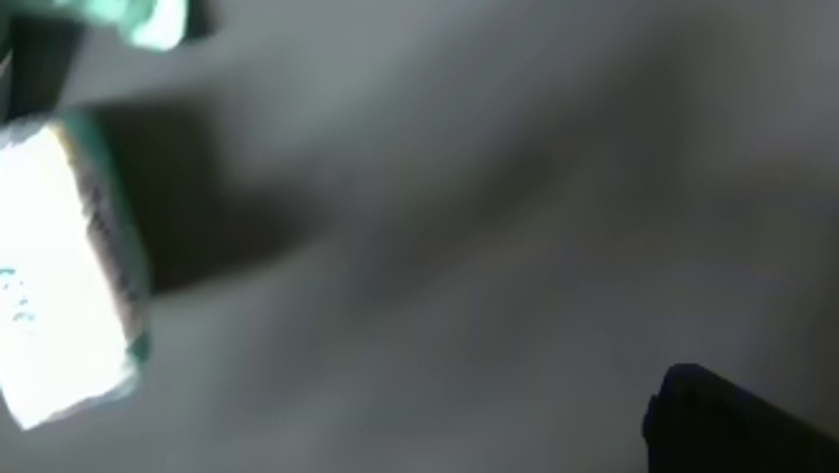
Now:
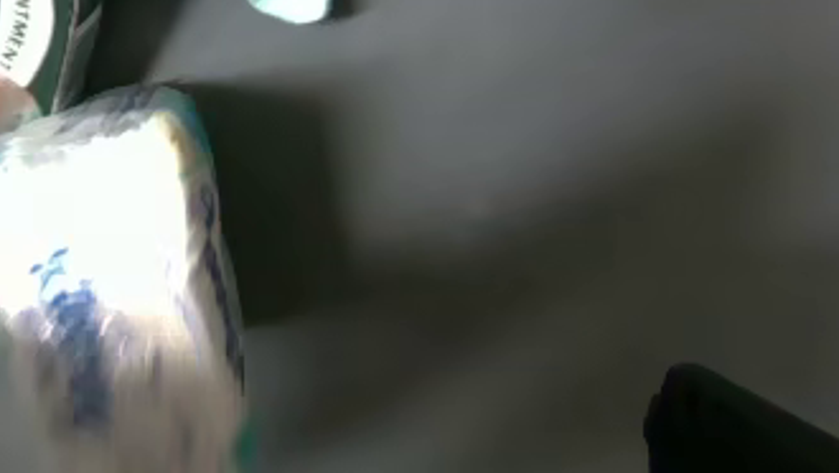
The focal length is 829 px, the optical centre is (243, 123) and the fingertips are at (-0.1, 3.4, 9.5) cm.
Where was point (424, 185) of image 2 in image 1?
[285, 159]
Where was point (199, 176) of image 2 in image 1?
[86, 165]
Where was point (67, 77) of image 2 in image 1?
out of view
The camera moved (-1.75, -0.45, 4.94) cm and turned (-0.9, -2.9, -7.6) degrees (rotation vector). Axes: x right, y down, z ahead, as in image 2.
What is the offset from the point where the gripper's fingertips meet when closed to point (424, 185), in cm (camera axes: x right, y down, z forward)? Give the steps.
Match in image 1: (285, 159)
Lens distortion: small
Without the rotation = (285, 159) rotated by (0.9, 2.9, 7.6) degrees = (323, 154)
Disparity in x = 323 - 424 = -101 px
Pixels from centre = 323 - 243 = 80 px
Depth = (focal length * move right - pixels from centre * move ahead) / disparity = (829 * (-1.75) - 80 * 4.94) / (-101) = (-1450.75 - 395.2) / (-101) = -1845.95 / (-101) = 18.3 cm
Right of the camera = (x - centre x) * depth / focal length = (424 - 243) * 18.3 / 829 = 4.0 cm
Down from the camera = (y - centre y) * depth / focal length = (185 - 123) * 18.3 / 829 = 1.4 cm
Offset = (right, down, depth) - fingertips = (4.0, 1.4, 18.3) - (-0.1, 3.4, 9.5) = (4.1, -2.0, 8.8) cm
If I closed now, would that point be between the fingertips? no
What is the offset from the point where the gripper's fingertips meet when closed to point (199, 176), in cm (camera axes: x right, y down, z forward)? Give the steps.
Match in image 1: (86, 165)
Lens distortion: small
Without the rotation = (86, 165) rotated by (0.9, 2.9, 7.6) degrees = (126, 134)
Disparity in x = 126 - 199 = -73 px
Pixels from centre = 126 - 243 = -117 px
Depth = (focal length * move right - pixels from centre * move ahead) / disparity = (829 * (-1.75) - (-117) * 4.94) / (-73) = (-1450.75 - (-577.98)) / (-73) = -872.77 / (-73) = 12.0 cm
Right of the camera = (x - centre x) * depth / focal length = (199 - 243) * 12.0 / 829 = -0.6 cm
Down from the camera = (y - centre y) * depth / focal length = (176 - 123) * 12.0 / 829 = 0.8 cm
Offset = (right, down, depth) - fingertips = (-0.6, 0.8, 12.0) - (-0.1, 3.4, 9.5) = (-0.5, -2.6, 2.5) cm
If I closed now, would that point be between the fingertips? no
